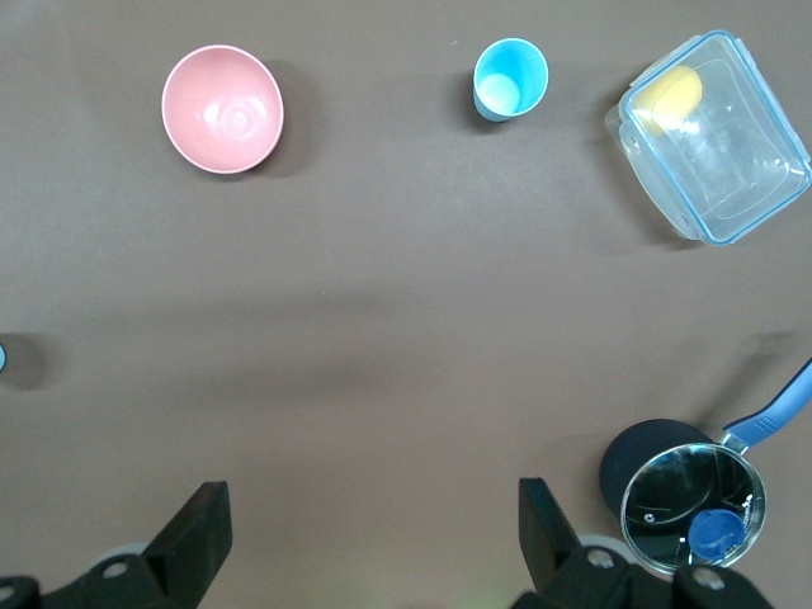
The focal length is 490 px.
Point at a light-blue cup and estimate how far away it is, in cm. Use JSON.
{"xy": [511, 72], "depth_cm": 55.8}
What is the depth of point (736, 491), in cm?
60.4
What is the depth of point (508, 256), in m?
0.611
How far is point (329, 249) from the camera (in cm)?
61.2
